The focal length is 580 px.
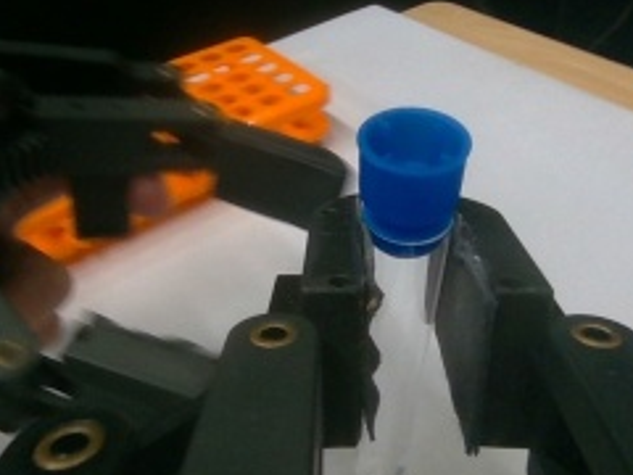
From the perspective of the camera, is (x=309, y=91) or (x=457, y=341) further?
(x=309, y=91)

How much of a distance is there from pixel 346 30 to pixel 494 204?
0.301 metres

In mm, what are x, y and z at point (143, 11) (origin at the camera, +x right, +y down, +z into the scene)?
(-328, -431, 1090)

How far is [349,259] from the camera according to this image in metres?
0.076

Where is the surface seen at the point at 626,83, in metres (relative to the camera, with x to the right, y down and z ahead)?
(0.274, -0.137, 0.487)

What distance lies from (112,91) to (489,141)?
0.304m

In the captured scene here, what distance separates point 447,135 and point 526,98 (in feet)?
1.375

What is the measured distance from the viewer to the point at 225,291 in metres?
0.330

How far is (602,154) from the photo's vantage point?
387 mm

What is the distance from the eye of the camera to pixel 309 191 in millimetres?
167

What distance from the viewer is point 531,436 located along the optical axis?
0.077 metres

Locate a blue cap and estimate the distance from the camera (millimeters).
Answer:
(412, 172), 68 millimeters

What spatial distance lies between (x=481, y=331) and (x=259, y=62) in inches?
15.64

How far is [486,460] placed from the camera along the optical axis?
0.243 meters

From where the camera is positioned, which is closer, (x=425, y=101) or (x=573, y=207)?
(x=573, y=207)

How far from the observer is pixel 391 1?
59.63 inches

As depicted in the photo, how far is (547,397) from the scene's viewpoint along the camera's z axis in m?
0.069

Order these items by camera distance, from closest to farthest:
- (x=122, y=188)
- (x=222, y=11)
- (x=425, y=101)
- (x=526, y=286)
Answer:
(x=526, y=286)
(x=122, y=188)
(x=425, y=101)
(x=222, y=11)
